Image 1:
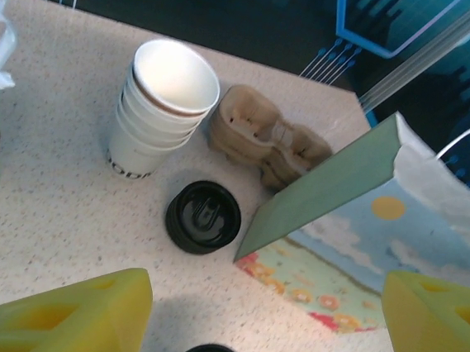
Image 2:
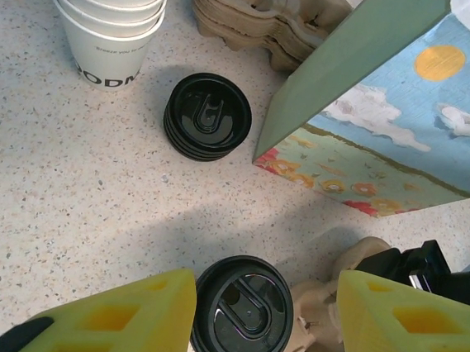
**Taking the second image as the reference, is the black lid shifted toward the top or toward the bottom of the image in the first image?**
toward the bottom

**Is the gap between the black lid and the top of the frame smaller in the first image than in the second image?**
no

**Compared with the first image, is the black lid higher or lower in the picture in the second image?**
higher

